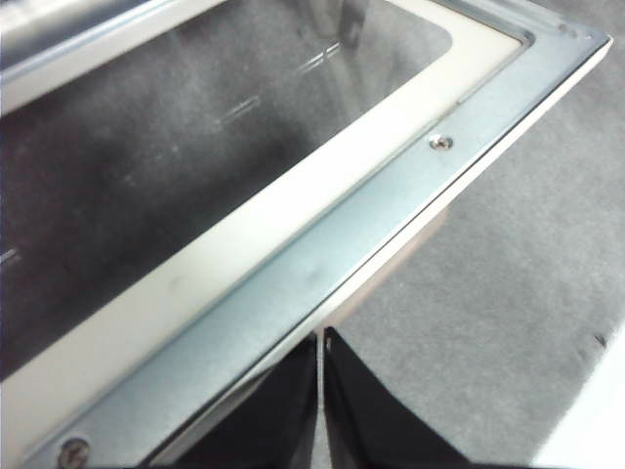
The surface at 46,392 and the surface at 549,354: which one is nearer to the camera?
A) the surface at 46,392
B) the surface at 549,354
A

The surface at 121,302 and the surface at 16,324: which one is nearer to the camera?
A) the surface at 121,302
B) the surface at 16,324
A

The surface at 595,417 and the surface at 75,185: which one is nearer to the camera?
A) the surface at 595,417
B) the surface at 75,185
B

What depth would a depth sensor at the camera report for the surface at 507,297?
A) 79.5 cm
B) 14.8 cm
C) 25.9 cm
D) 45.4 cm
C

